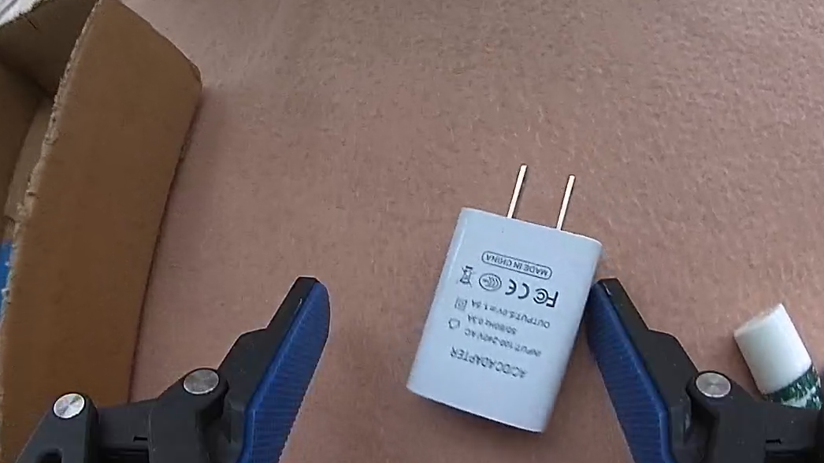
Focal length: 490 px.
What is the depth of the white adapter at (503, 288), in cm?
11.2
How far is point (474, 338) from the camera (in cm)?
10.5
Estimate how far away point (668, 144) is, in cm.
13.4
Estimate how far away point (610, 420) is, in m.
0.110
